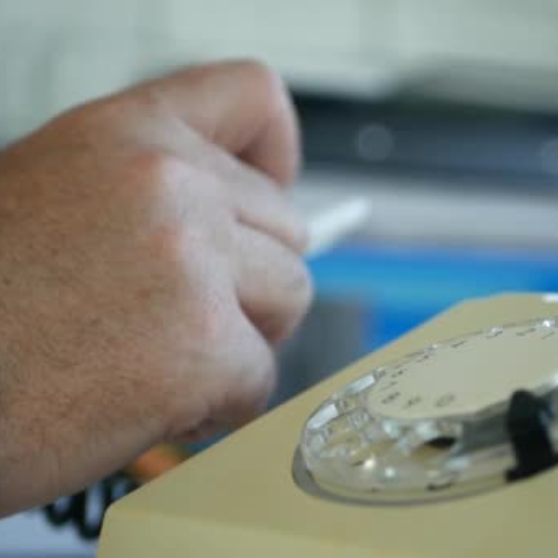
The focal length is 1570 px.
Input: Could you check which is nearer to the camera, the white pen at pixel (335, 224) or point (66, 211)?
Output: Point (66, 211).
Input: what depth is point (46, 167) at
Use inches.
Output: 13.5 inches.
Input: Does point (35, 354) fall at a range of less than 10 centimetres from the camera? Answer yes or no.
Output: No.
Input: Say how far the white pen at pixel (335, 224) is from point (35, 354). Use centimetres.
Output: 11.7 centimetres.
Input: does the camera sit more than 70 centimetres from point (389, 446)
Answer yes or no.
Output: No.
